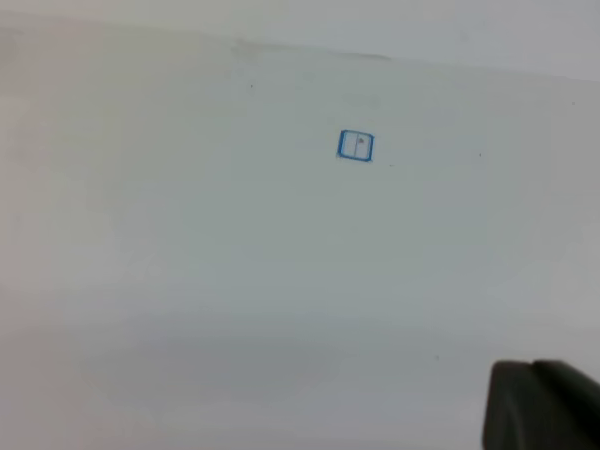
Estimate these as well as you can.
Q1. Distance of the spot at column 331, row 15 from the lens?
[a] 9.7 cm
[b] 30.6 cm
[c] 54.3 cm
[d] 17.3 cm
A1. c

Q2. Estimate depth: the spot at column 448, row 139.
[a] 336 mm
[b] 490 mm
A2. b

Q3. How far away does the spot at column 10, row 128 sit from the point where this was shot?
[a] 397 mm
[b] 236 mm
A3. a

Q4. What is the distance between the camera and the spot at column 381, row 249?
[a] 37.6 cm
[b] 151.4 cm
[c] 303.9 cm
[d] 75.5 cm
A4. a

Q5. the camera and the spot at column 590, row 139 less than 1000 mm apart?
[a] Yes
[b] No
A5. a

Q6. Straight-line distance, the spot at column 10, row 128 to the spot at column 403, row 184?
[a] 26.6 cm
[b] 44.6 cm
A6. a

